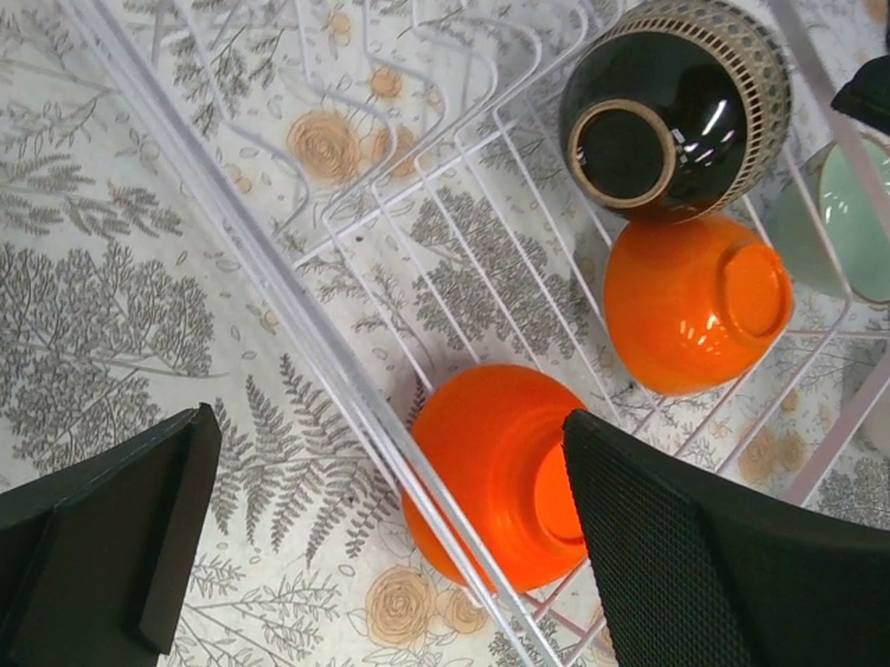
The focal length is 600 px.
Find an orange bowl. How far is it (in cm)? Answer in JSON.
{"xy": [697, 278], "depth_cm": 31.6}
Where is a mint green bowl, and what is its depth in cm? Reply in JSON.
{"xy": [876, 278], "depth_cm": 41.5}
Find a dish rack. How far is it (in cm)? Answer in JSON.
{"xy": [459, 173], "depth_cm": 34.3}
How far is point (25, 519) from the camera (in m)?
0.078
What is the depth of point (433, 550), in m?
0.276
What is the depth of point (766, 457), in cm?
43.3
